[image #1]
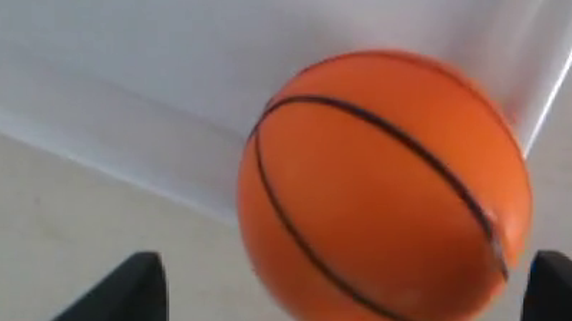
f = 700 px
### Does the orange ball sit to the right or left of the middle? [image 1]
right

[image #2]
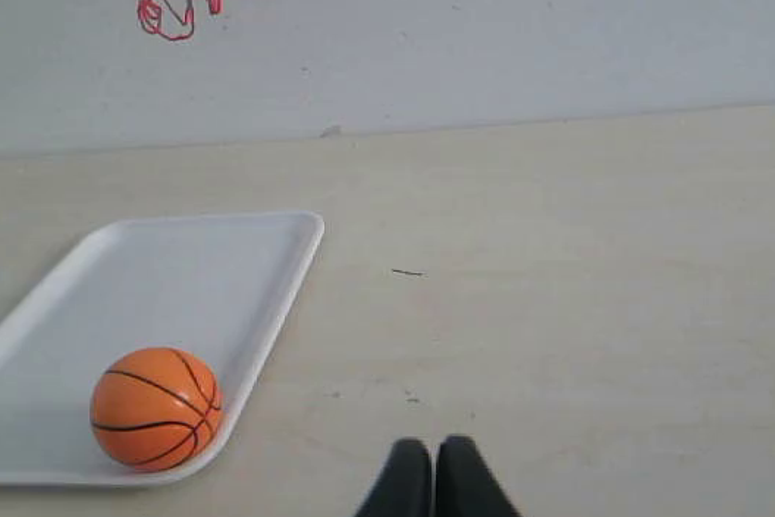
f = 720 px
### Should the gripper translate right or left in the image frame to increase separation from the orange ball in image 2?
right

